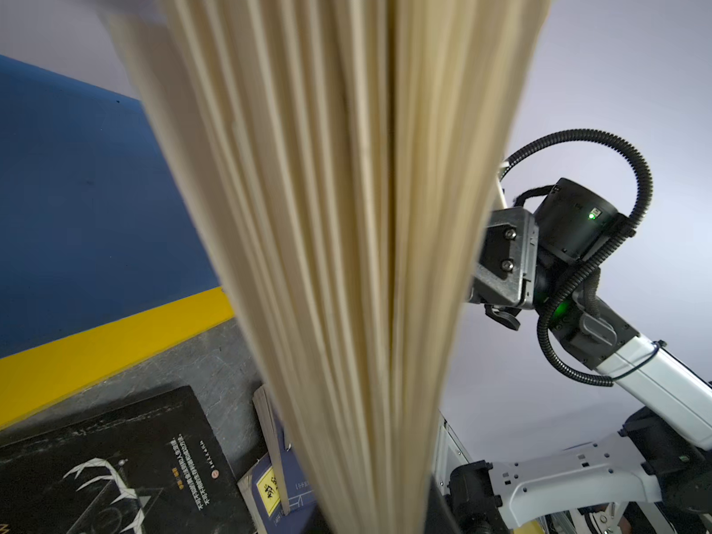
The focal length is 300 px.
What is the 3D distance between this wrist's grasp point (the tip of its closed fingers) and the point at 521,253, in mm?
164

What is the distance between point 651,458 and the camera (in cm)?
35.8

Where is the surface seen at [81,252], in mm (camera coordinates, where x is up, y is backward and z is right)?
(8, -194, -167)

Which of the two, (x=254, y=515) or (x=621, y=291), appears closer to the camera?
(x=254, y=515)

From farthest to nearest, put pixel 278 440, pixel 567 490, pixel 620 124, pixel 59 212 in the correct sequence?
pixel 620 124, pixel 567 490, pixel 278 440, pixel 59 212

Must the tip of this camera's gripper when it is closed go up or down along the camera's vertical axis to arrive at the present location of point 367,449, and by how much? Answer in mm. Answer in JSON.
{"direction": "up", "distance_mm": 17}

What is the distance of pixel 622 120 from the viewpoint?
0.557 meters

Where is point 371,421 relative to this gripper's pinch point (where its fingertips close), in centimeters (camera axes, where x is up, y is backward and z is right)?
(2.2, 3.7, -0.1)

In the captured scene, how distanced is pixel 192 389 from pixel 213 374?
46 millimetres

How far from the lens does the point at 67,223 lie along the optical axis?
0.197 metres

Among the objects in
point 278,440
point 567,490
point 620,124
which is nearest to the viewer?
point 278,440

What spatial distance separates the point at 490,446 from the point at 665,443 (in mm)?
444

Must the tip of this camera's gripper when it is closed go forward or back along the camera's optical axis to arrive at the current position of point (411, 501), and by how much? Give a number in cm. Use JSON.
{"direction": "back", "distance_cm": 3.3}

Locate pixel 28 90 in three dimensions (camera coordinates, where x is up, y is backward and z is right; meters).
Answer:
(0.118, -0.227, -0.234)

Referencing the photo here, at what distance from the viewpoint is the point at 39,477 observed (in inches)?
8.43

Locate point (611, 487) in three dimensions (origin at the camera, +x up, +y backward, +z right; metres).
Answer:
(-0.264, -0.369, 0.327)

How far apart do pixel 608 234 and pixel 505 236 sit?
122 millimetres

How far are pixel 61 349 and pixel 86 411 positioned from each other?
0.053m

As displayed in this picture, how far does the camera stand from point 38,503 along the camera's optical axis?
0.207 meters

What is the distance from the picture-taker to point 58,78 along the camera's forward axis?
25.3 cm

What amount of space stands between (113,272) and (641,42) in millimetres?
862

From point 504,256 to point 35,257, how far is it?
280 millimetres

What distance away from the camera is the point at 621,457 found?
375mm

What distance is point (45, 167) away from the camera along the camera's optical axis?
206mm

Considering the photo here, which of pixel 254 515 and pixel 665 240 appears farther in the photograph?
pixel 665 240

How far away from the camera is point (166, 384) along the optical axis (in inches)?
12.86

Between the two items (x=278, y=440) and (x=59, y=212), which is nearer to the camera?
(x=59, y=212)
